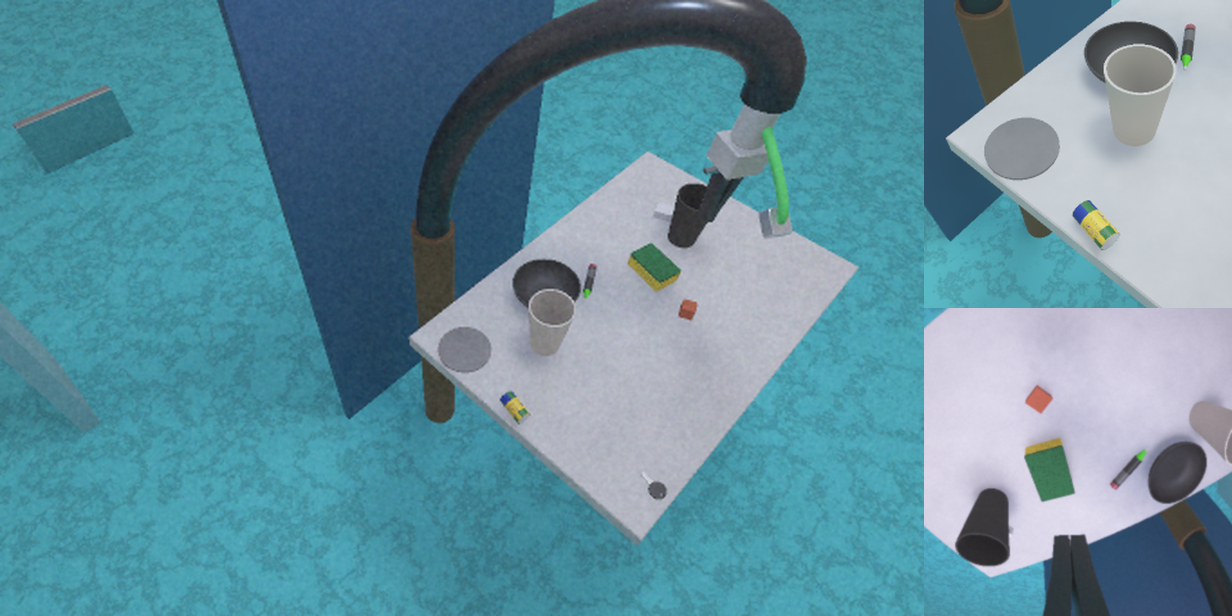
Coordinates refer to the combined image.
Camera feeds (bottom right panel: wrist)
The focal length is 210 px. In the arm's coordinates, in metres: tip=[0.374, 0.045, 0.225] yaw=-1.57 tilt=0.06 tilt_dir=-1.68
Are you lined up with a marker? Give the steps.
Marker: pixel (1128, 469)
Spot straight below the gripper: (1049, 425)
Error right in the picture: about 0.128 m
Error up in the picture: about -0.072 m
Picture right, in the arm's axes = (cos(yaw), sin(yaw)) = (cos(-1.57), sin(-1.57)) = (0.001, -1.000)
Picture up, in the arm's axes = (-sin(yaw), cos(yaw)) = (1.000, 0.001)
Move = error right * picture right + error up * picture up = 0.128 * (0.001, -1.000) + (-0.072) * (1.000, 0.001) = (-0.072, -0.128) m
New position = tip + move = (0.374, 0.045) + (-0.072, -0.128) = (0.302, -0.083) m
Distance to move = sqrt((-0.072)^2 + (-0.128)^2) = 0.147 m
Lined up (within 0.02 m)? 0.147 >= 0.02, so no
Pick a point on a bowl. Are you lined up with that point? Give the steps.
Bowl: pixel (1177, 472)
Spot straight below the gripper: (1049, 425)
Error right in the picture: about 0.242 m
Error up in the picture: about -0.087 m
Picture right, in the arm's axes = (cos(yaw), sin(yaw)) = (cos(-1.57), sin(-1.57)) = (0.001, -1.000)
Picture up, in the arm's axes = (-sin(yaw), cos(yaw)) = (1.000, 0.001)
Move = error right * picture right + error up * picture up = 0.242 * (0.001, -1.000) + (-0.087) * (1.000, 0.001) = (-0.087, -0.242) m
New position = tip + move = (0.374, 0.045) + (-0.087, -0.242) = (0.287, -0.197) m
Distance to move = sqrt((-0.087)^2 + (-0.242)^2) = 0.257 m
Lined up (within 0.02 m)? 0.257 >= 0.02, so no
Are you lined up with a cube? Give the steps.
Cube: pixel (1039, 399)
Spot straight below the gripper: (1049, 425)
Error right in the picture: about -0.013 m
Error up in the picture: about 0.043 m
Picture right, in the arm's axes = (cos(yaw), sin(yaw)) = (cos(-1.57), sin(-1.57)) = (0.001, -1.000)
Picture up, in the arm's axes = (-sin(yaw), cos(yaw)) = (1.000, 0.001)
Move = error right * picture right + error up * picture up = -0.013 * (0.001, -1.000) + 0.043 * (1.000, 0.001) = (0.043, 0.013) m
New position = tip + move = (0.374, 0.045) + (0.043, 0.013) = (0.417, 0.058) m
Distance to move = sqrt(0.043^2 + 0.013^2) = 0.045 m
Lined up (within 0.02 m)? 0.045 >= 0.02, so no
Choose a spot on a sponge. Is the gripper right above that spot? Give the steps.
Sponge: pixel (1049, 469)
Spot straight below the gripper: (1049, 425)
Error right in the picture: about -0.002 m
Error up in the picture: about -0.056 m
Picture right, in the arm's axes = (cos(yaw), sin(yaw)) = (cos(-1.57), sin(-1.57)) = (0.001, -1.000)
Picture up, in the arm's axes = (-sin(yaw), cos(yaw)) = (1.000, 0.001)
Move = error right * picture right + error up * picture up = -0.002 * (0.001, -1.000) + (-0.056) * (1.000, 0.001) = (-0.056, 0.002) m
New position = tip + move = (0.374, 0.045) + (-0.056, 0.002) = (0.318, 0.047) m
Distance to move = sqrt((-0.056)^2 + 0.002^2) = 0.056 m
Lined up (within 0.02 m)? 0.056 >= 0.02, so no
